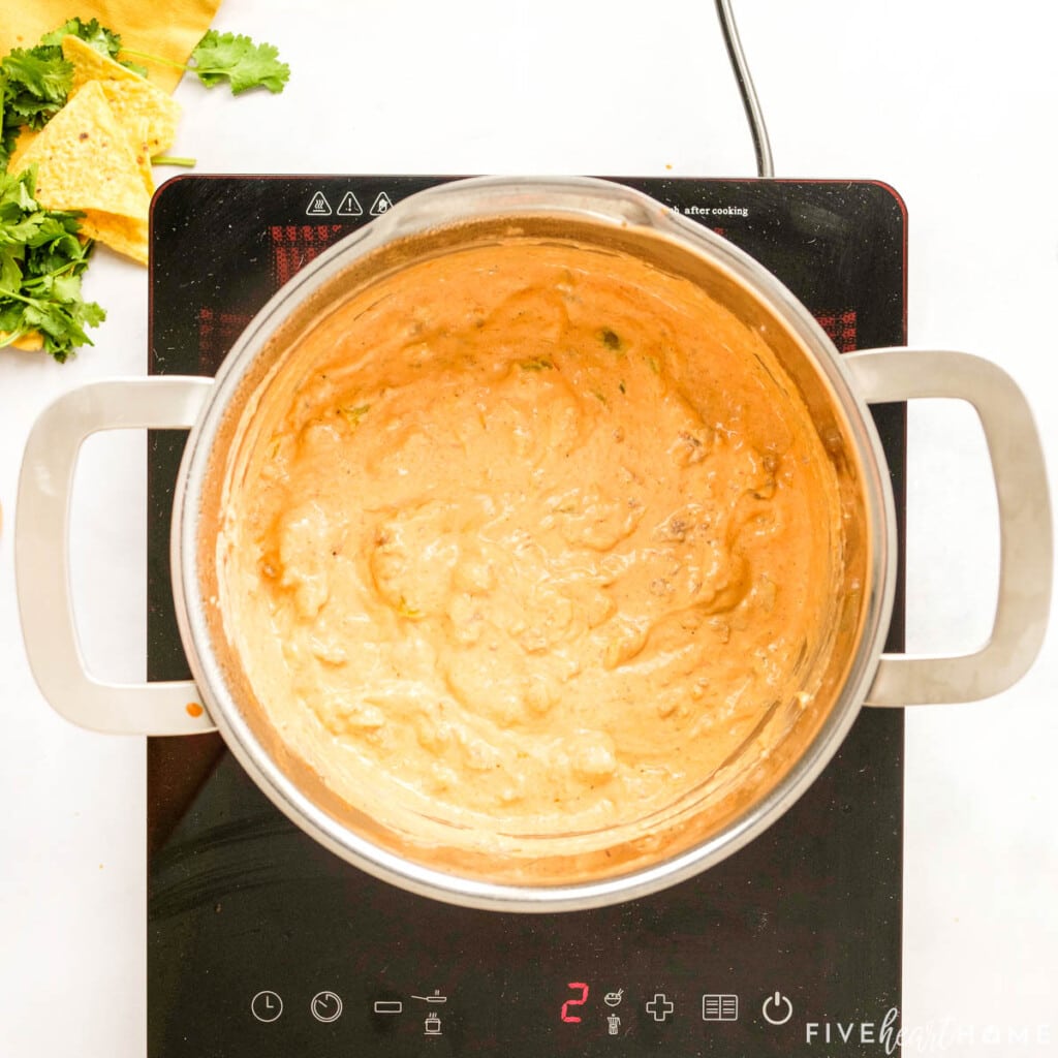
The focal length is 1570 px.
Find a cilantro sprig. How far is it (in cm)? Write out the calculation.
Location: (229, 63)
Opposite edges: (122, 51), (289, 70)
Size in the image = √((289 − 122)² + (70 − 51)²) = 168 px
Actual size ≈ 6.8 cm
Depth = focal length × actual size ÷ size in the image = 1570 × 6.8 ÷ 168 = 63.5 cm
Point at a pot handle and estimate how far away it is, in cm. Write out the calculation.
Location: (56, 557)
Opposite edges: (88, 385), (91, 728)
Size in the image = √((91 − 88)² + (728 − 385)²) = 343 px
Actual size ≈ 10.9 cm
Depth = focal length × actual size ÷ size in the image = 1570 × 10.9 ÷ 343 = 49.9 cm
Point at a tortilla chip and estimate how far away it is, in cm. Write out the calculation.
Location: (87, 160)
Opposite edges: (59, 112), (120, 215)
Size in the image = √((120 − 59)² + (215 − 112)²) = 120 px
Actual size ≈ 4.7 cm
Depth = focal length × actual size ÷ size in the image = 1570 × 4.7 ÷ 120 = 61.5 cm
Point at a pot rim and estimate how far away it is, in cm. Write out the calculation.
Location: (604, 214)
Opposite edges: (503, 907), (557, 177)
Size in the image = √((557 − 503)² + (907 − 177)²) = 732 px
Actual size ≈ 23.5 cm
Depth = focal length × actual size ÷ size in the image = 1570 × 23.5 ÷ 732 = 50.4 cm
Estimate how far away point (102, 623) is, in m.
0.639
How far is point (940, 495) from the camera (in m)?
0.636
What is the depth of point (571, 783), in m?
0.559
